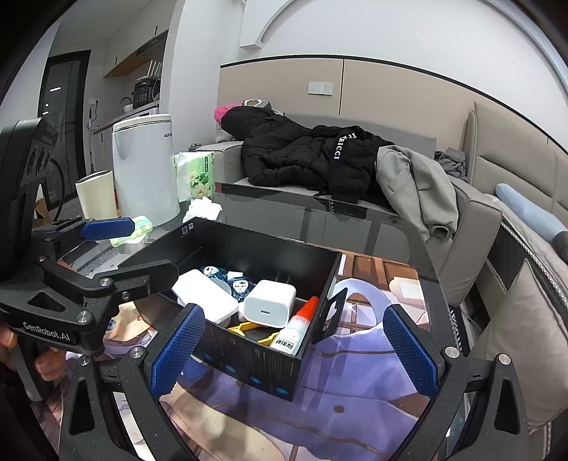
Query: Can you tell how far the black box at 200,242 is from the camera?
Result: about 24.9 centimeters
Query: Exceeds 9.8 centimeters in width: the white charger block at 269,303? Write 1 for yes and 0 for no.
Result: 0
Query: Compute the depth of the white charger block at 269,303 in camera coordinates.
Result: about 18.6 centimeters
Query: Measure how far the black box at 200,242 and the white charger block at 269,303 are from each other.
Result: about 12.5 centimeters
